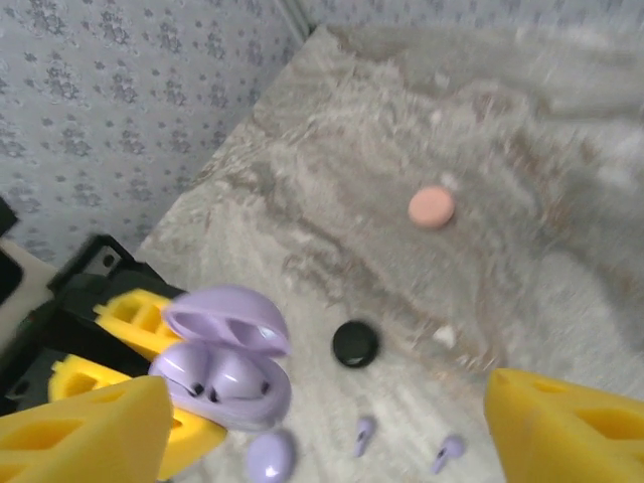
> The gripper is over the lavender disc at 270,458 and must go to the pink disc at 431,206. Which way across the image should it move, left or right?
right
> If the wrist turned the camera away from the pink disc at 431,206, would it be turning right or left?
left
> Would a line sliding down from the top of the photo reach the black disc at 355,343 before the pink disc at 431,206?
no
